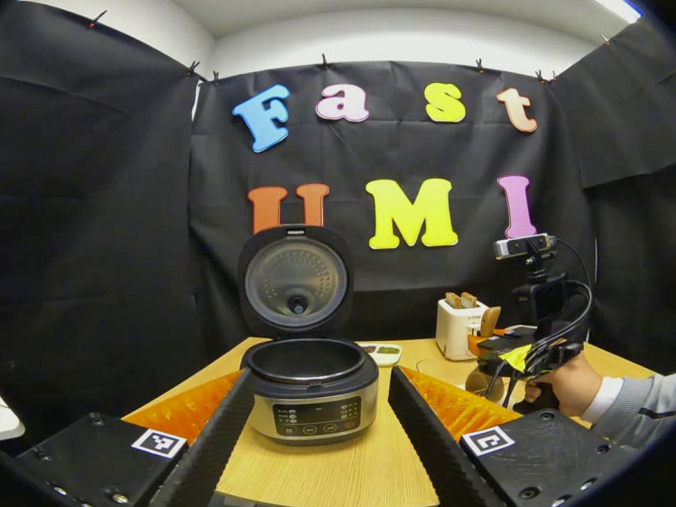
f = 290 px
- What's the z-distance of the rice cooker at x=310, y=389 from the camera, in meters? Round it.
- 0.36 meters.
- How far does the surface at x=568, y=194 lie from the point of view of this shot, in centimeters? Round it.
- 97 centimeters.
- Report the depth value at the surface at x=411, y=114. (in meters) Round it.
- 1.07 meters.
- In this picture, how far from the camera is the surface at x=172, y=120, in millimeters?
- 932 millimeters.
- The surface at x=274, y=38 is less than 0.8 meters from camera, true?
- Nope.
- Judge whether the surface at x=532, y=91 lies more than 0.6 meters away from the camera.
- Yep.
